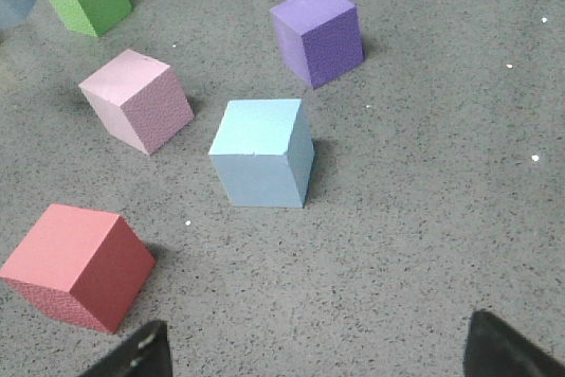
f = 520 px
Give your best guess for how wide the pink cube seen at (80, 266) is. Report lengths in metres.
0.08 m wide.
